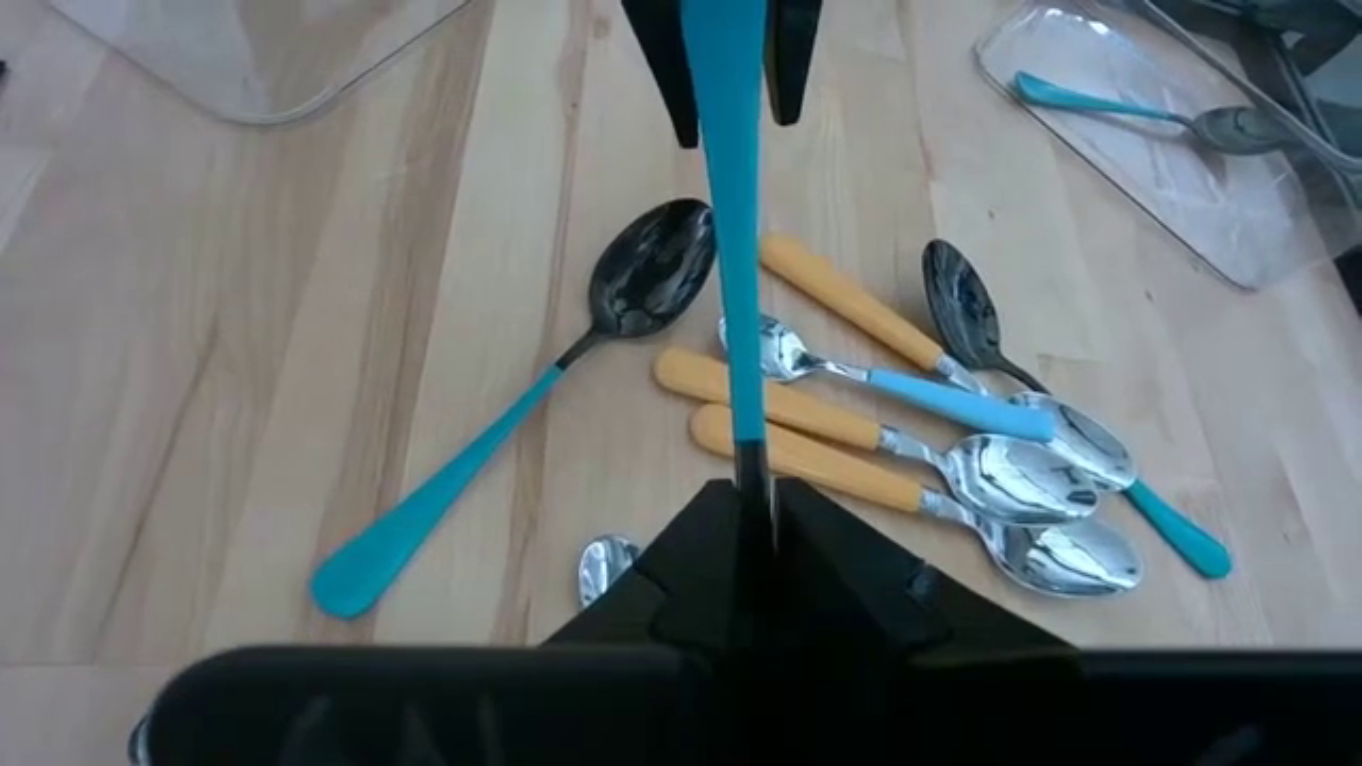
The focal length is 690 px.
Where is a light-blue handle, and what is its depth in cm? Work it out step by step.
Pixel: (356, 573)
Edge pixels: (322, 609), (561, 370)
Size in pixels = √((561 - 322)² + (609 - 370)²) = 338 px
Physical size ≈ 11.1 cm
Distance from the camera = focal length × physical size / size in pixels = 690 × 11.1 / 338 = 22.7 cm
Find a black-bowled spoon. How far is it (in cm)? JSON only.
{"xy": [654, 262], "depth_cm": 27.5}
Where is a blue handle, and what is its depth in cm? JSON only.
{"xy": [1188, 539], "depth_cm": 31.0}
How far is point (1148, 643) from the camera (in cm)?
28.6
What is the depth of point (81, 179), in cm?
24.9
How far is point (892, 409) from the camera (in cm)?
30.1
